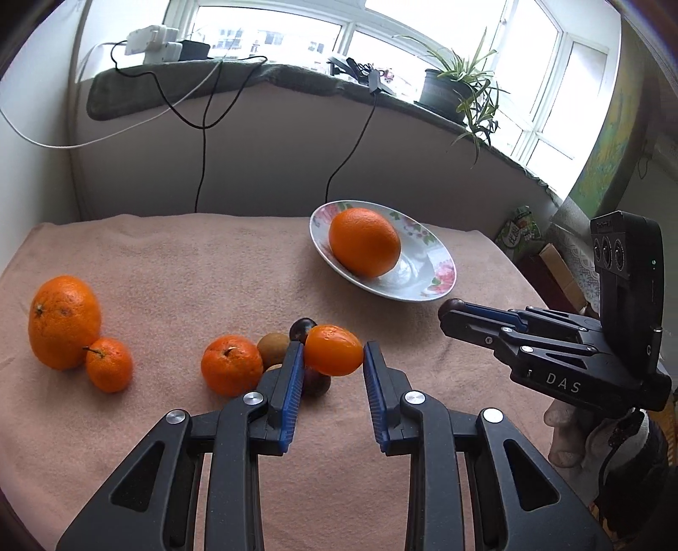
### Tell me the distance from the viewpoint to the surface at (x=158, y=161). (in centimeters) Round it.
Maybe 32 cm.

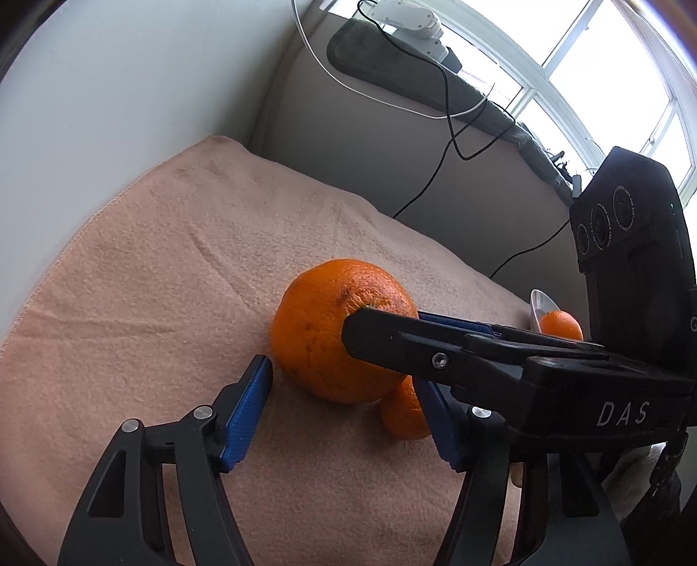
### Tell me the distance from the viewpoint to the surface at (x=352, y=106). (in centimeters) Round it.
Maybe 31 cm.

